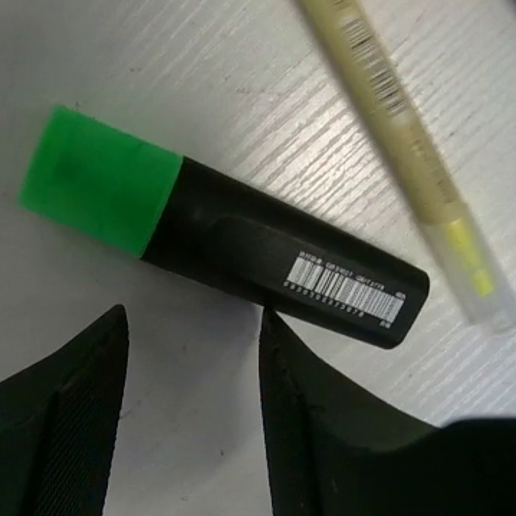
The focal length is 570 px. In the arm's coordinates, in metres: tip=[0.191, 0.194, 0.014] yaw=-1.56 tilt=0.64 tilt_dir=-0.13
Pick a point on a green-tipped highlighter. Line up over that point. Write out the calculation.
Green-tipped highlighter: at (138, 197)
Going straight down, the gripper lands at: (189, 313)
Error right in the picture ≈ -0.013 m
Error up in the picture ≈ 0.034 m
Picture right, in the arm's axes = (cos(yaw), sin(yaw)) = (cos(-1.56), sin(-1.56)) = (0.011, -1.000)
Picture up, in the arm's axes = (-sin(yaw), cos(yaw)) = (1.000, 0.011)
Move = error right × picture right + error up × picture up = -0.013 × (0.011, -1.000) + 0.034 × (1.000, 0.011) = (0.034, 0.013) m
Goal = tip + move = (0.191, 0.194) + (0.034, 0.013) = (0.225, 0.207) m
Distance to move = √(0.034² + 0.013²) = 0.036 m
Lined up to begin with (within 0.02 m)? 0.036 ≥ 0.02, so no
